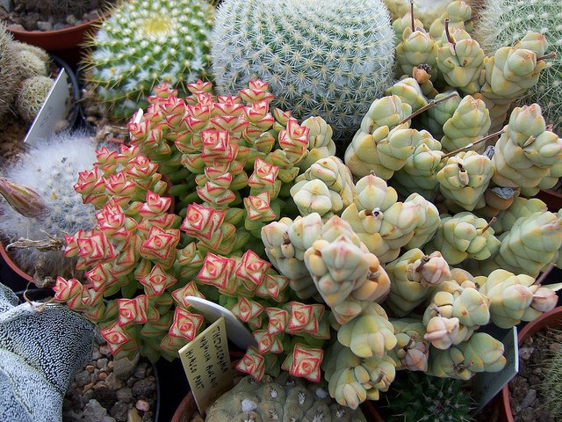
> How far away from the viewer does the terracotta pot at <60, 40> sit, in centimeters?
~55.7 cm.
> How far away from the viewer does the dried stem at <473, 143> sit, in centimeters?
~36.9 cm.
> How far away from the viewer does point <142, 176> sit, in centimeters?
~38.2 cm.
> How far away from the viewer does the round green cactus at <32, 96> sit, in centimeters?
~50.5 cm.
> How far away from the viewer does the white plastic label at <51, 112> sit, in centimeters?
~49.6 cm.
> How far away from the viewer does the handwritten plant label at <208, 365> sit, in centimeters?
~36.6 cm.
